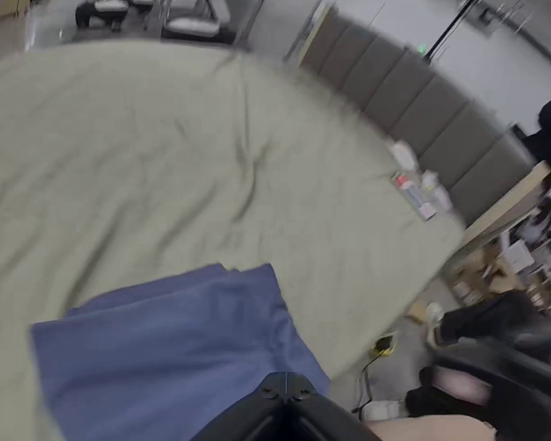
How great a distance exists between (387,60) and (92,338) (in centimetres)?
121.5

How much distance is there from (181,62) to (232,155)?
0.610 meters

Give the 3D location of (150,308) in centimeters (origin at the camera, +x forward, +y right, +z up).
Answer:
(21.8, -12.2, -8.0)

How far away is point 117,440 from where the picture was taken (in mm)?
124

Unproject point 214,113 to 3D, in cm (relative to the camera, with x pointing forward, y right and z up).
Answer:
(56.1, -14.1, 25.3)

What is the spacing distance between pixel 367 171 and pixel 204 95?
48.1cm

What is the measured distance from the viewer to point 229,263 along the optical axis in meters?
0.298

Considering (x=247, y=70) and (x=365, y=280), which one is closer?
(x=365, y=280)

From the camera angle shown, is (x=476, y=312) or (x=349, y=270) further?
(x=476, y=312)

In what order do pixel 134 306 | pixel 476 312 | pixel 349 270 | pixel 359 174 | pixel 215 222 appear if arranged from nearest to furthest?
pixel 134 306 → pixel 215 222 → pixel 349 270 → pixel 359 174 → pixel 476 312

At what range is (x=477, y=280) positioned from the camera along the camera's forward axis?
1378mm

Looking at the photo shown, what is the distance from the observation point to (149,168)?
0.357m

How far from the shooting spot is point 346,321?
30.9 cm

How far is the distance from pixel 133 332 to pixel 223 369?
0.297 ft

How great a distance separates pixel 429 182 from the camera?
81.4cm

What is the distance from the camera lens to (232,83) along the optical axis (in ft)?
2.494

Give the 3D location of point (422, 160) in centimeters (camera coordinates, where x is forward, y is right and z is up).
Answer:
(87.7, 55.9, 25.4)

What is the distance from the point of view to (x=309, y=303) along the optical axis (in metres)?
0.307

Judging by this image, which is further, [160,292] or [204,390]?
[160,292]

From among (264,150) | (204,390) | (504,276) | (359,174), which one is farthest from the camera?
(504,276)

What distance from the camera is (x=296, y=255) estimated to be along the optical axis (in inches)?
13.89

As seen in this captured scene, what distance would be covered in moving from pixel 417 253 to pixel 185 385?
0.509 m

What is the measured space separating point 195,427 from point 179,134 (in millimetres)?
456
